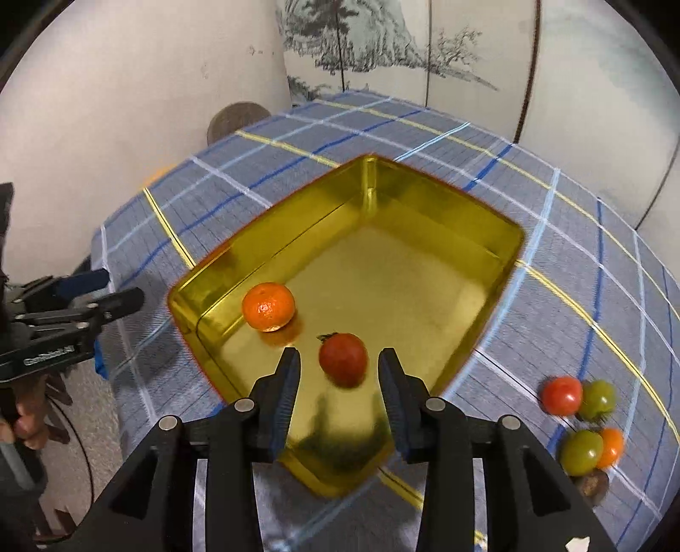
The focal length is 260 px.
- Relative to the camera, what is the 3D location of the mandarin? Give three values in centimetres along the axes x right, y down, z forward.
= (-4.6, 1.2, 17.1)
